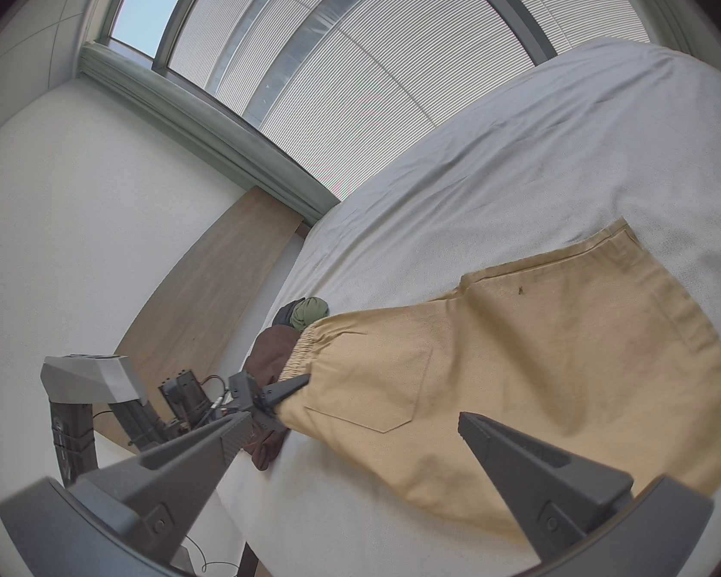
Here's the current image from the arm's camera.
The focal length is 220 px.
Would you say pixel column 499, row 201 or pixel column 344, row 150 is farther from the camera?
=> pixel column 344, row 150
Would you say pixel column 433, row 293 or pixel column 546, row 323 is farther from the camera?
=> pixel column 433, row 293
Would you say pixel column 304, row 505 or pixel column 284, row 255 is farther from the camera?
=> pixel column 284, row 255
